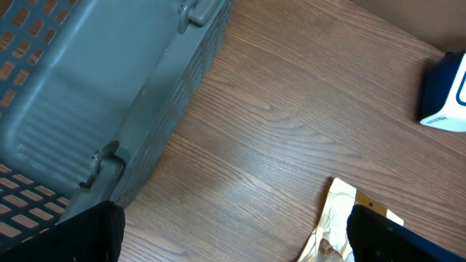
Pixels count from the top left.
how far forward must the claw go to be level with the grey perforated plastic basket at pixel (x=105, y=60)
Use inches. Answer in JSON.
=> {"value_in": 13.5}
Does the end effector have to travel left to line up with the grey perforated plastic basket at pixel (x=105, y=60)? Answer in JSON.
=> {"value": true}
